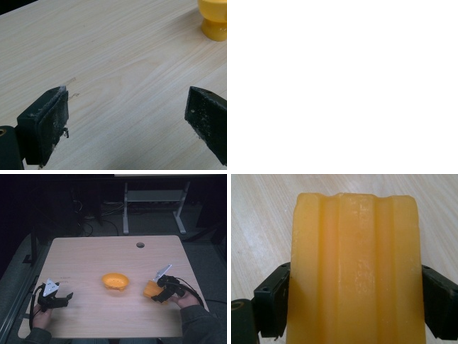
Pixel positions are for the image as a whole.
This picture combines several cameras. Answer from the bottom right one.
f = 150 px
Query: What is the distance between the camera and pixel (434, 312), in millimetres? No need to be exact. Digits only.
Result: 74
Query: How far is pixel (390, 235) from where the picture was taken, in millimetres? No need to be exact. Digits only.
Result: 82
Query: What's the depth of the ridged orange block at (356, 269) in this frame, in millimetres? No need to be exact. Digits only.
Result: 78
Query: Which one is closer to the lens, pixel (447, 310) or pixel (258, 243), in this image?
Result: pixel (447, 310)
Query: how far away is pixel (447, 310) from pixel (455, 248)
Measure in millimetres. No need to be exact. Digits only.
Result: 120
Query: Pixel (358, 190) and pixel (382, 225): which is further from the camera?
Result: pixel (358, 190)
Query: distance the ridged orange block at (356, 269) and pixel (390, 235)
Measure in millimetres. No need to be exact. Digits only.
Result: 26
